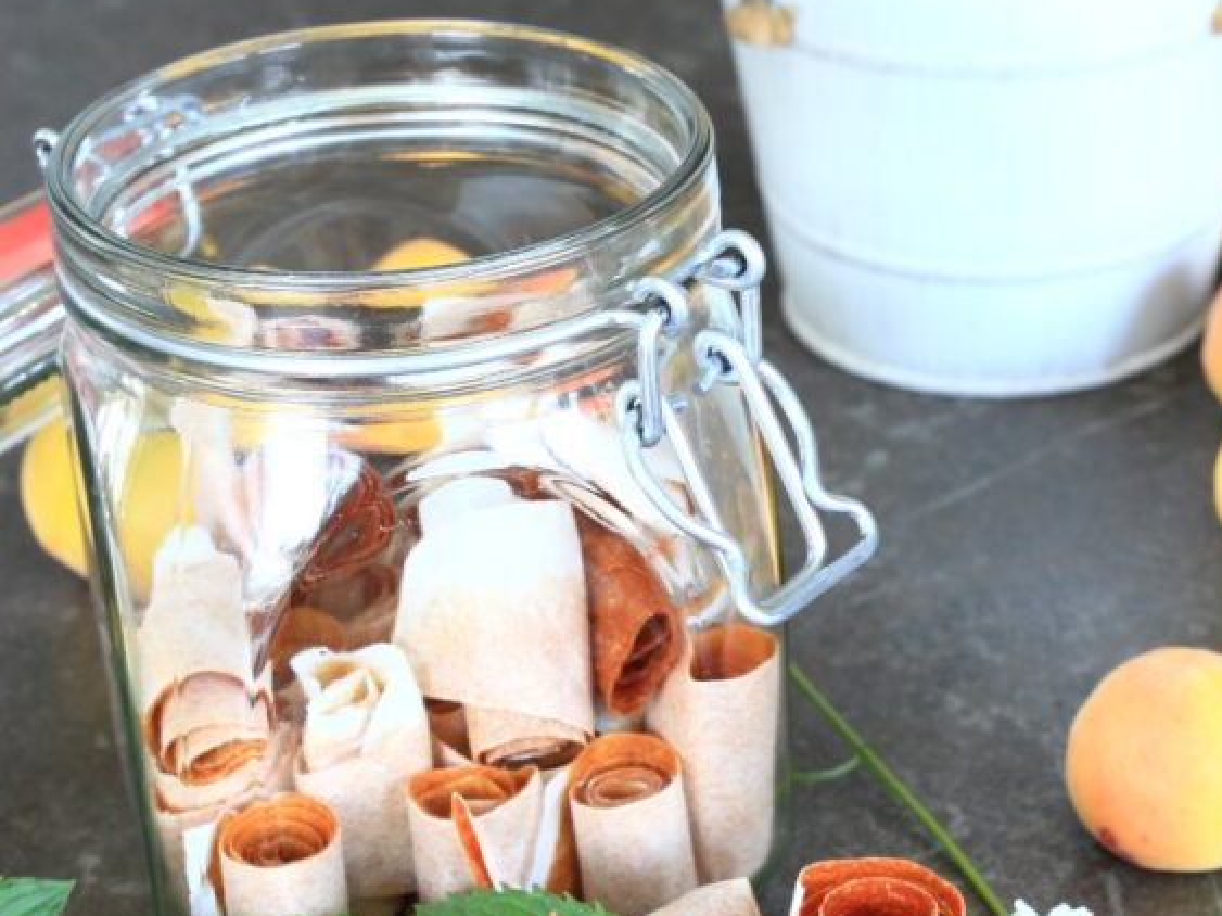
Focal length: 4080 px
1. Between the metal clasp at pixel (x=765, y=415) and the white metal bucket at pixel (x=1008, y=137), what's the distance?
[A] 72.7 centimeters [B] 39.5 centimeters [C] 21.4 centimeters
C
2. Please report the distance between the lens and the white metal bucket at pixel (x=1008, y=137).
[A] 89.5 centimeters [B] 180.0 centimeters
A
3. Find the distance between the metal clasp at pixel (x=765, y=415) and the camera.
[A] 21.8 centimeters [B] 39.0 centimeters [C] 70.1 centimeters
C
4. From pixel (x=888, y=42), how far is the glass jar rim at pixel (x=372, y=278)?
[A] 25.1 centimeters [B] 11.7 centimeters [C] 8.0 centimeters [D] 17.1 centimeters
A
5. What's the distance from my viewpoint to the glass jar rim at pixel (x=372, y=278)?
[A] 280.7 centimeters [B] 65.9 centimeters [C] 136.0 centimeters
B
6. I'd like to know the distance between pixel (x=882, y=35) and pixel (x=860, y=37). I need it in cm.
0.5 centimeters
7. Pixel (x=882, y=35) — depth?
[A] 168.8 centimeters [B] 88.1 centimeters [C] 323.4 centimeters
B
